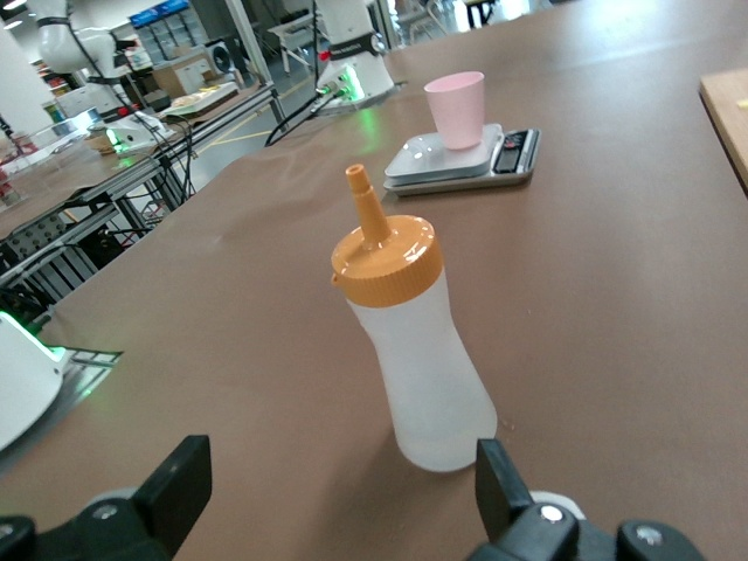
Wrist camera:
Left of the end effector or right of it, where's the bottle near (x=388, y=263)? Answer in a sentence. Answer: Relative to the gripper, the bottle near (x=388, y=263) is on the right.
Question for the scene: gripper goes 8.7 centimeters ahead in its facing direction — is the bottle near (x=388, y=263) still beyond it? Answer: No.
